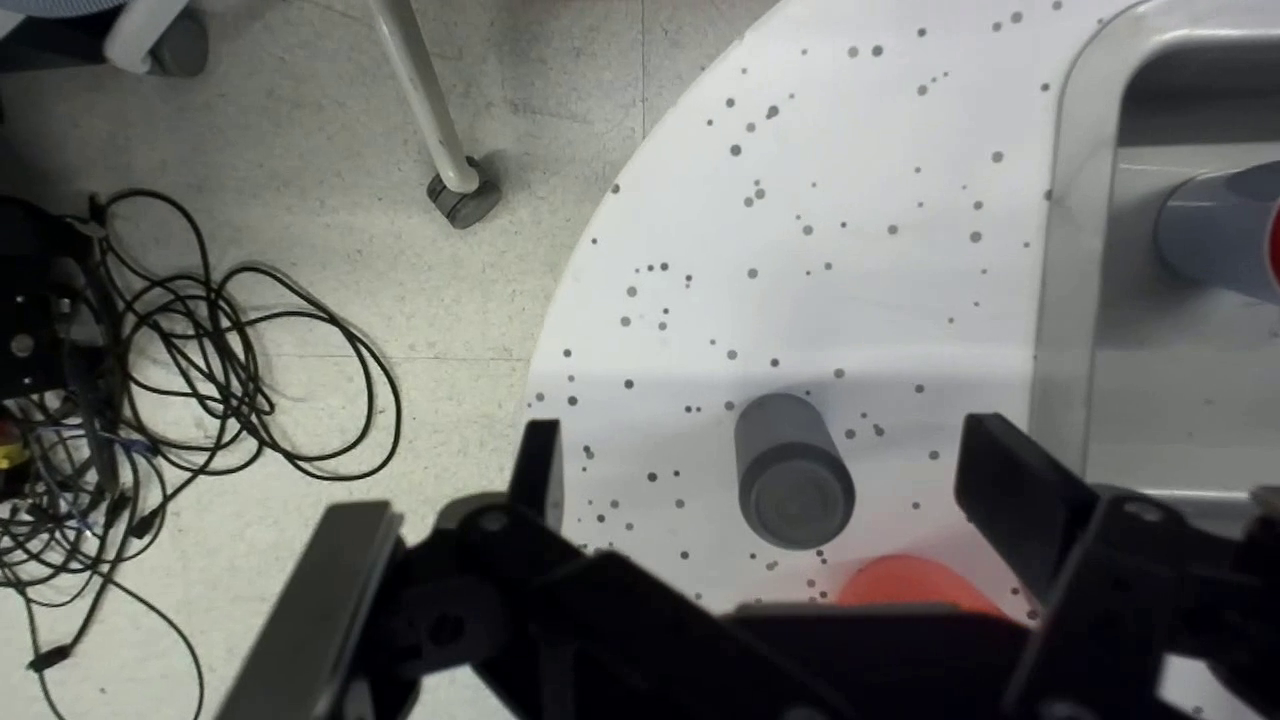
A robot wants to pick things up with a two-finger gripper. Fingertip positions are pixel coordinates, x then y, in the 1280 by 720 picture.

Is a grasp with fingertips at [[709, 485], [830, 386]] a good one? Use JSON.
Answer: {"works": true}

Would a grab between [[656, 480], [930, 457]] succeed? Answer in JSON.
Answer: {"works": true}

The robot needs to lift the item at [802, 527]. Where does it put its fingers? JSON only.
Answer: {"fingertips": [[699, 473], [880, 444]]}

